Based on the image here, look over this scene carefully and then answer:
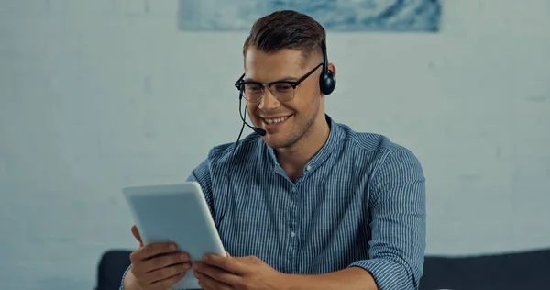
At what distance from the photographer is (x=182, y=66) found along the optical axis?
4.69 metres

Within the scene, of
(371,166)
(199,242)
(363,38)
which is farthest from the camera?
(363,38)

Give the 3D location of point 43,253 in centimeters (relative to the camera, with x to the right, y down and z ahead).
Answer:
(-82, 39, 485)

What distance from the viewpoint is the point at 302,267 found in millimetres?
2971

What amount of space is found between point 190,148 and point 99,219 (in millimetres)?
410

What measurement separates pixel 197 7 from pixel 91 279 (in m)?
1.03

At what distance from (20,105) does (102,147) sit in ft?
1.06

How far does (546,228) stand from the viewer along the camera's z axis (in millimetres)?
4888

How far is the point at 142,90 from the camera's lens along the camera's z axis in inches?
186

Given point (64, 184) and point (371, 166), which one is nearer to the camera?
point (371, 166)

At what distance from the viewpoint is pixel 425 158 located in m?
4.75

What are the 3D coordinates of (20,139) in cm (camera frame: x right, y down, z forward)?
(-90, -2, 481)

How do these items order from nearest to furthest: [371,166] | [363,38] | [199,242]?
[199,242] < [371,166] < [363,38]

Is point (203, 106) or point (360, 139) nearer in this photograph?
point (360, 139)

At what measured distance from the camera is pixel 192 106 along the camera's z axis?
4.72 m

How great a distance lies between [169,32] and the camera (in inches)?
184

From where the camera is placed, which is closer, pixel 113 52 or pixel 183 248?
pixel 183 248

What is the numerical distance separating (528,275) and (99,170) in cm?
152

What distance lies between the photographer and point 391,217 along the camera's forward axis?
2735 mm

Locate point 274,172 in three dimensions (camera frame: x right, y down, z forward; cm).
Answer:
(0, 6, 310)

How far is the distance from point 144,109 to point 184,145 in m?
0.19

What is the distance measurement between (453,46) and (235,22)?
0.75 metres

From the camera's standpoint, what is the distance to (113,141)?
15.6 feet
